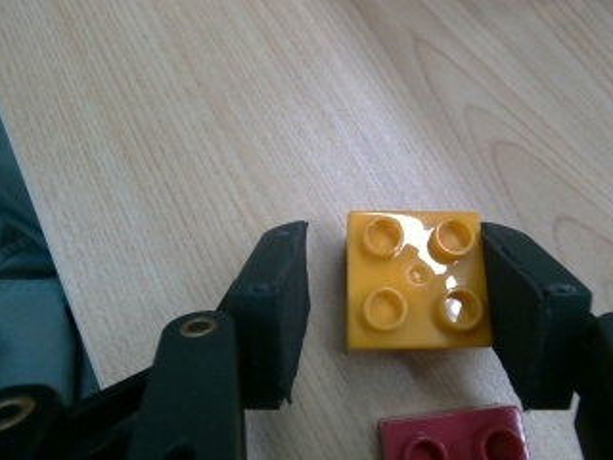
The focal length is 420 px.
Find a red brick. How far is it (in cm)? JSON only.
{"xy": [454, 434], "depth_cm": 9.1}
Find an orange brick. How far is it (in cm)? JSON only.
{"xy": [418, 280], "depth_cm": 9.7}
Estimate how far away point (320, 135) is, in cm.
12.7
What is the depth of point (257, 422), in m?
0.10
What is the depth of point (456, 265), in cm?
8.6
